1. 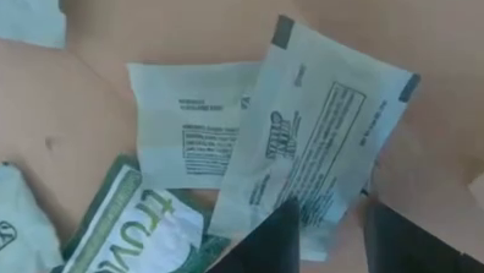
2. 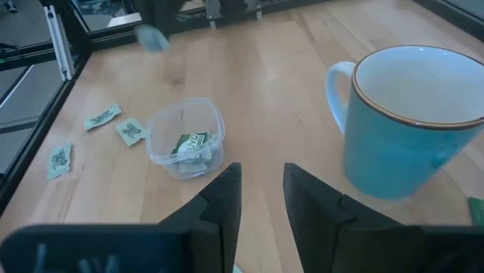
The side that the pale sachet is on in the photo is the left.
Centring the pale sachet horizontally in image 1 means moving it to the left.
